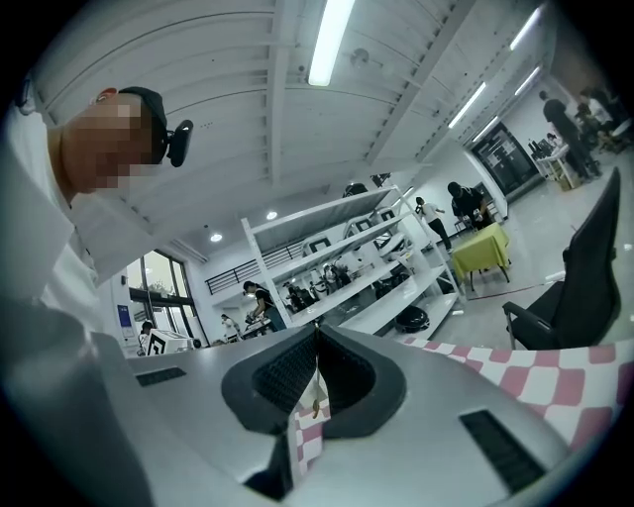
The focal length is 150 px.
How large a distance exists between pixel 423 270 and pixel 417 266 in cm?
11.4

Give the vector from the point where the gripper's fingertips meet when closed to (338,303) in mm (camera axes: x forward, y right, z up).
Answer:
(1079, 172, -361)

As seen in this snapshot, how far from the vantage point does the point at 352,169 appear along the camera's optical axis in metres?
2.528

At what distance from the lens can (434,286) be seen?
6.492ft

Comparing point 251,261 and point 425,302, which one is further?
point 251,261

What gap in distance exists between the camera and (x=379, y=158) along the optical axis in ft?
9.358

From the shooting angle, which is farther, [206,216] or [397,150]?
[397,150]

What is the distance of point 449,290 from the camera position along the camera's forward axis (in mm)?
1999

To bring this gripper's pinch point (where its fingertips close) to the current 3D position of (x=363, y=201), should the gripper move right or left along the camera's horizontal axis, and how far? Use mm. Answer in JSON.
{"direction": "right", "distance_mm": 572}

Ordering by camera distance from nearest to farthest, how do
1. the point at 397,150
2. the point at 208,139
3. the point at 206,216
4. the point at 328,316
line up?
the point at 208,139, the point at 206,216, the point at 397,150, the point at 328,316

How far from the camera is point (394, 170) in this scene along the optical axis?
9.985ft

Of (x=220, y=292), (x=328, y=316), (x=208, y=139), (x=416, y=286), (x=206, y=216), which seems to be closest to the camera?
(x=208, y=139)

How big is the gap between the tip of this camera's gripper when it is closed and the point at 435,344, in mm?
636

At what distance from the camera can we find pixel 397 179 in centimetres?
475.6

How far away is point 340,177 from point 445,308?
254.7cm

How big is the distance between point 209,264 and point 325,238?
7312mm

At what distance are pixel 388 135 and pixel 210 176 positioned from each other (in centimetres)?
277.6

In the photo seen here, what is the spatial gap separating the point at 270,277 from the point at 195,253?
673.9 centimetres

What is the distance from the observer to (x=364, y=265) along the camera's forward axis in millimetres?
4705

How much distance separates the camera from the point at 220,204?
181.5 centimetres

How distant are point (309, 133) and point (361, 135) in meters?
0.962

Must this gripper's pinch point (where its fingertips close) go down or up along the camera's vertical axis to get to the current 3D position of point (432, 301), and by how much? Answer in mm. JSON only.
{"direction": "down", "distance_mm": 645}

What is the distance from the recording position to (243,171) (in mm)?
1719

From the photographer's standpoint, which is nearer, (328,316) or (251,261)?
(328,316)

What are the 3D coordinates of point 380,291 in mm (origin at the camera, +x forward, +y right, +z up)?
(2204, 980, -604)

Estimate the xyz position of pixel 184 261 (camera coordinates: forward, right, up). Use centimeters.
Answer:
(544.5, -601.6, -40.1)

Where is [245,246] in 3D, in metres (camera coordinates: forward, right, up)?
(7.177, -3.711, 0.355)
